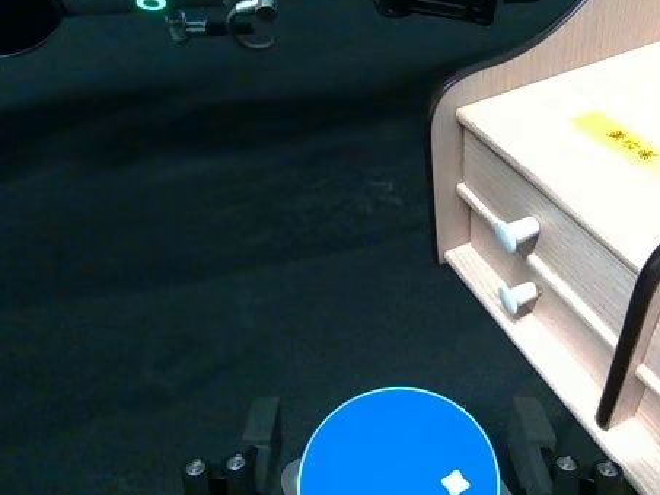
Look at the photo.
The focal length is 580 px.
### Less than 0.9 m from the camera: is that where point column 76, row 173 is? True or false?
true

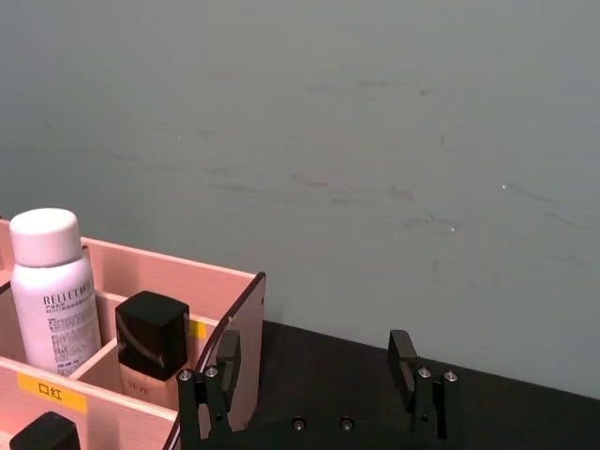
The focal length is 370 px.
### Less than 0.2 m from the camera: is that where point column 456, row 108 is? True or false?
false

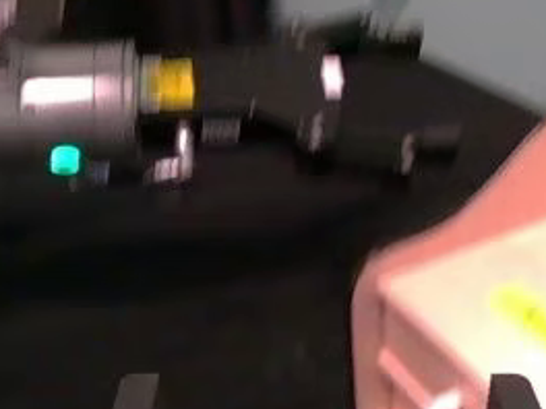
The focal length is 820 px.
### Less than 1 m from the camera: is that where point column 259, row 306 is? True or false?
true

